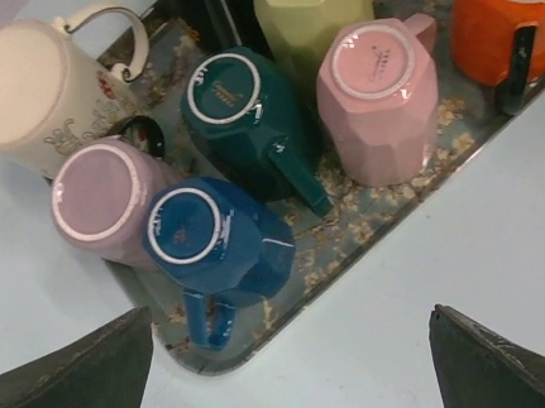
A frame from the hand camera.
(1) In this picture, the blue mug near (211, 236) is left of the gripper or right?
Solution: Left
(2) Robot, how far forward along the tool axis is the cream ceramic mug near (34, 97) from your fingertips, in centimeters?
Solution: 22.5 cm
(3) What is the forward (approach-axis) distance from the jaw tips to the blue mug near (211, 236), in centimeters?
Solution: 11.3 cm
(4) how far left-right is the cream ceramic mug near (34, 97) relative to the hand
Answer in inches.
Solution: 7.1 in left
